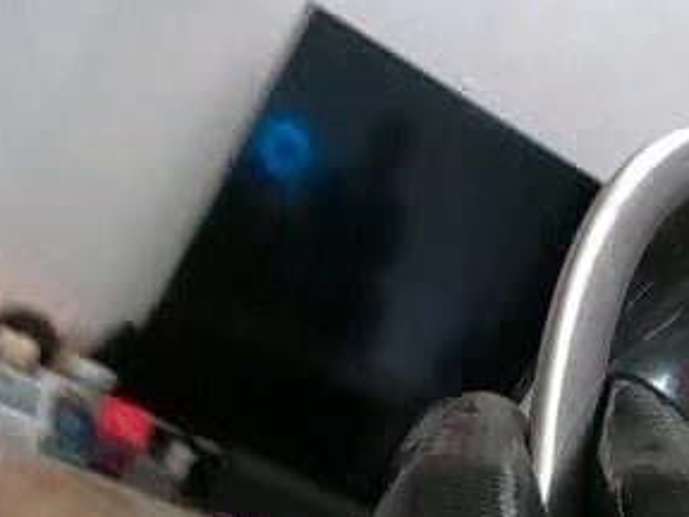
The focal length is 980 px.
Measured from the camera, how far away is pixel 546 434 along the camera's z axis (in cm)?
8.2

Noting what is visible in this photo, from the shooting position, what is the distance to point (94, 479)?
2.875ft

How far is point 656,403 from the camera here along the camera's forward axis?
86mm

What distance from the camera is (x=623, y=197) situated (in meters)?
0.110

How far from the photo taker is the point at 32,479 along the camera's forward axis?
32.00 inches

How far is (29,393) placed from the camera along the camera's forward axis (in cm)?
120.0

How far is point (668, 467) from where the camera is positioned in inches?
2.79
